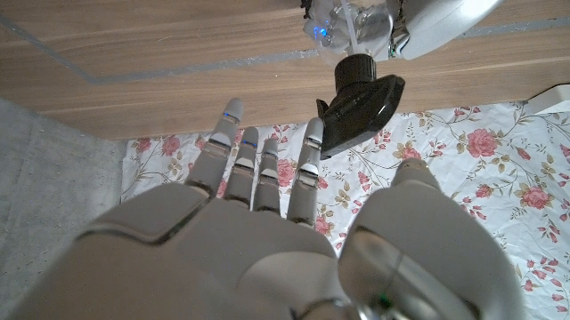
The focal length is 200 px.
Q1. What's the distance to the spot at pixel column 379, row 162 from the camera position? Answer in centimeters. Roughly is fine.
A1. 59cm

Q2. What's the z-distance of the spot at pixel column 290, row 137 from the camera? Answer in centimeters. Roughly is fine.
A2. 63cm

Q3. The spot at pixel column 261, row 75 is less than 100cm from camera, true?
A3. yep

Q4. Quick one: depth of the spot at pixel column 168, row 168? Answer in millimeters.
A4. 631mm

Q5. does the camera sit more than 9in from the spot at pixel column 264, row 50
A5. yep

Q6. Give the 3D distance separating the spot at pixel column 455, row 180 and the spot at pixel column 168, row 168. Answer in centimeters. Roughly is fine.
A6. 86cm

